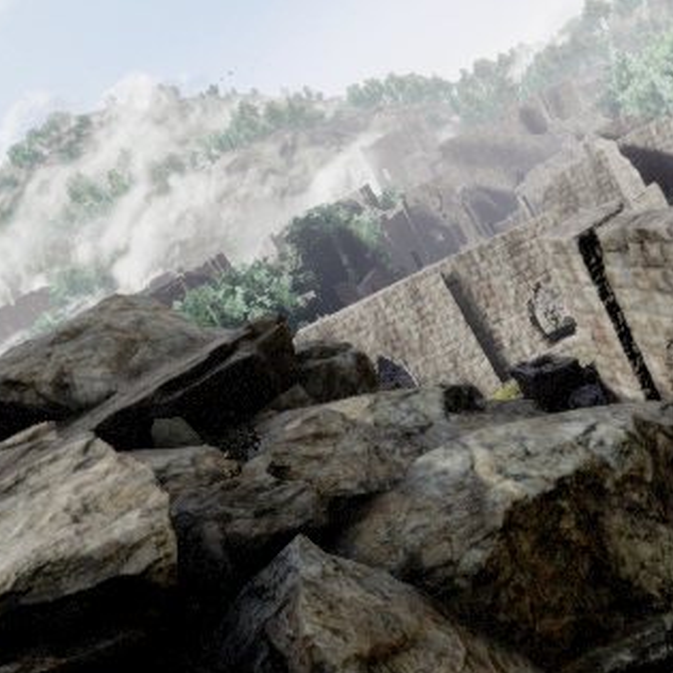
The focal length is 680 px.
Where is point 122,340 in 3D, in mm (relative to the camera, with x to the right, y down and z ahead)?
(-5111, 35, 17124)

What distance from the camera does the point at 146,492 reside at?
20.4ft

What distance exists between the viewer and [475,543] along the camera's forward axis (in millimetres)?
6442

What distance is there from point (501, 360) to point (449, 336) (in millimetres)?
2676

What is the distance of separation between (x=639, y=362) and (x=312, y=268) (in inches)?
1771

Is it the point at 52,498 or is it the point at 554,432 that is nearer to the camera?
the point at 52,498

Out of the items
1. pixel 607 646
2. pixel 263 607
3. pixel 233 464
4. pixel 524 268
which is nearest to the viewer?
pixel 263 607

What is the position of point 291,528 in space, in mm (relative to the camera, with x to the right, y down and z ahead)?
(-462, 2080, 7820)

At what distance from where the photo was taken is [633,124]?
4404 centimetres

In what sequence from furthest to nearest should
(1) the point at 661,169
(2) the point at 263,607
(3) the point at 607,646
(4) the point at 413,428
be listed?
(1) the point at 661,169, (4) the point at 413,428, (3) the point at 607,646, (2) the point at 263,607

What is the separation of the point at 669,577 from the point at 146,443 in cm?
983

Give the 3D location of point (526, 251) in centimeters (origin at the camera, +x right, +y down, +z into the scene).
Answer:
(854, -385, 2971)

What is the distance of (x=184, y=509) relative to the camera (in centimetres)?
853

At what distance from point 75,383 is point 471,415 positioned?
850 centimetres

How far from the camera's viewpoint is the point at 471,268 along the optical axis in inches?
1207

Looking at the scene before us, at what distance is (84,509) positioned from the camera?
6.33 m

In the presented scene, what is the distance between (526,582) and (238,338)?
10352 mm

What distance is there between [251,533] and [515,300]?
24.9 meters

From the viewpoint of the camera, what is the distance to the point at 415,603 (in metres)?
5.92

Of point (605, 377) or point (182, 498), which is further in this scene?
point (605, 377)

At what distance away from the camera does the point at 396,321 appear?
32.5 meters

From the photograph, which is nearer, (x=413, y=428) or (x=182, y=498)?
(x=182, y=498)

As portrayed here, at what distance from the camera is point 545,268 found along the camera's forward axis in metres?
29.8
